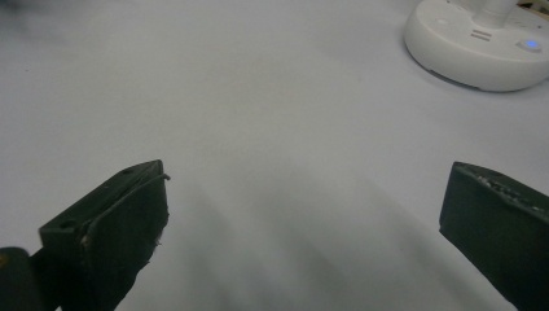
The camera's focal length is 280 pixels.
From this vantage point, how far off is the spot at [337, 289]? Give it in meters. Looks like 0.124 meters.
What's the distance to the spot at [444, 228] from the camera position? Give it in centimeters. I'd say 8.5 centimeters.
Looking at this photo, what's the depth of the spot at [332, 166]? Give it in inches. About 6.6 inches from the camera.
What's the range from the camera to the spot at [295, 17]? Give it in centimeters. The spot at [295, 17] sits about 28.5 centimeters away.
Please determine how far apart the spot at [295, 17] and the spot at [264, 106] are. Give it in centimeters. 14.0 centimeters or so.
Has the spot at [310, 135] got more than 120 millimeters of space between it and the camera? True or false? True.
